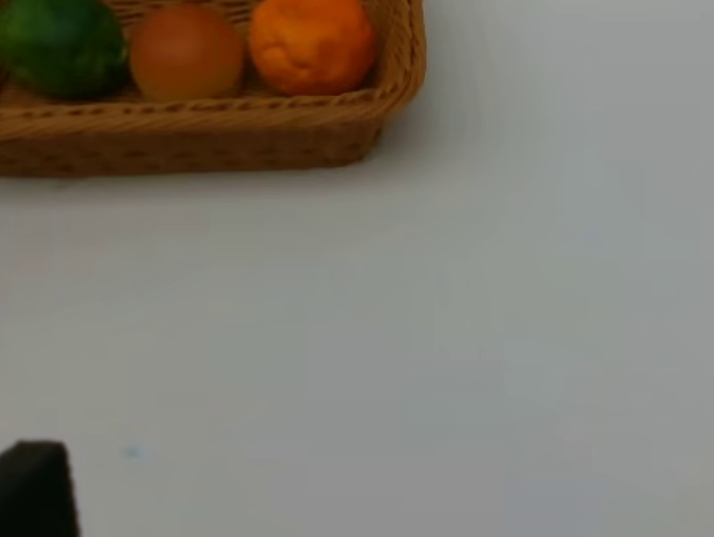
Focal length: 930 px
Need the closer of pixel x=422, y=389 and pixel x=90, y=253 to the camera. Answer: Pixel x=422, y=389
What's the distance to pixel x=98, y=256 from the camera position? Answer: About 51.8 cm
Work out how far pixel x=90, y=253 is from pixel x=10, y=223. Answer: About 5.6 cm
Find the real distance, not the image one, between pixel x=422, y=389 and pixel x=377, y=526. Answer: About 7.2 cm
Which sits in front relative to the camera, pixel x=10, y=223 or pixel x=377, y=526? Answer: Pixel x=377, y=526
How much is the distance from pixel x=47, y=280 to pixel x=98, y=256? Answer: About 2.9 cm
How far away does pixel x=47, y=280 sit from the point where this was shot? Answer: About 50.9 cm
